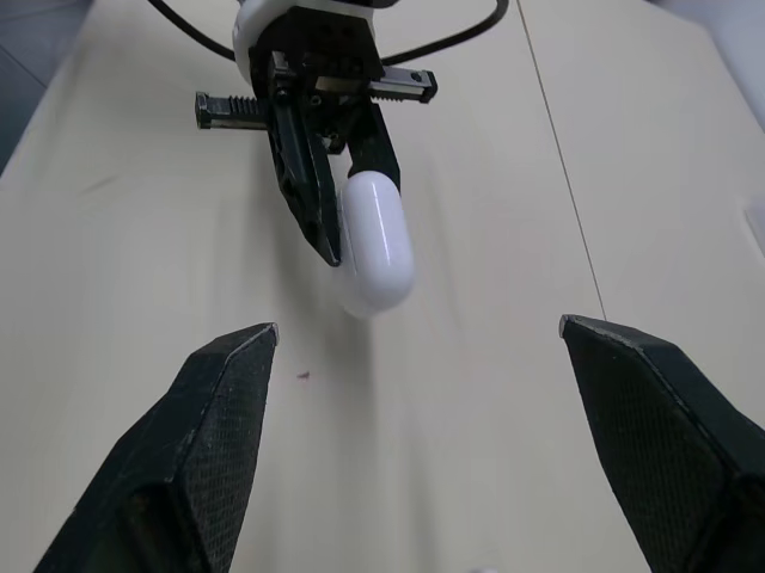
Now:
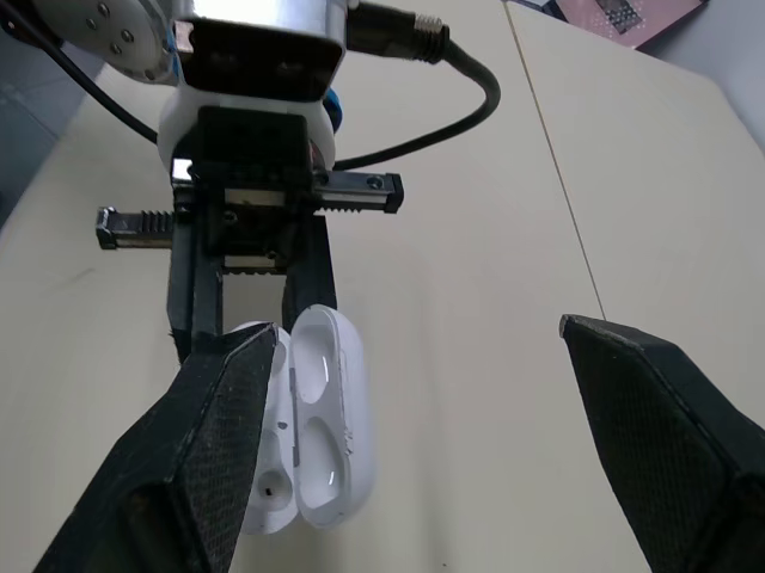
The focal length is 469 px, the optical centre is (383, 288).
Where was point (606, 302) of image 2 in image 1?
[584, 229]
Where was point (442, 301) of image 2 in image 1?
[429, 216]
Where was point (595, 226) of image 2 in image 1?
[579, 159]
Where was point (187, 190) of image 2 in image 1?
moved
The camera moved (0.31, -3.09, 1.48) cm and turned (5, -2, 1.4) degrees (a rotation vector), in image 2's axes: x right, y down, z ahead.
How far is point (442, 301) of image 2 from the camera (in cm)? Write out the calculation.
Match in image 1: (429, 216)
Lens distortion: small
Corrected for the turn = (429, 216) rotated by (-5, 2, -1.4) degrees = (444, 256)
Shift in y = 256 - 301 = -45 px
Pixels from centre = 256 - 288 = -32 px
Depth = (focal length * move down - pixels from centre * move ahead) / shift = (469 * (-3.09) - (-32) * 1.48) / (-45) = (-1449.21 - (-47.36)) / (-45) = -1401.85 / (-45) = 31.2 cm
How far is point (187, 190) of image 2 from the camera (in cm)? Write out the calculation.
Match in image 1: it moved, so can't triangulate
Estimated depth: about 13.8 cm
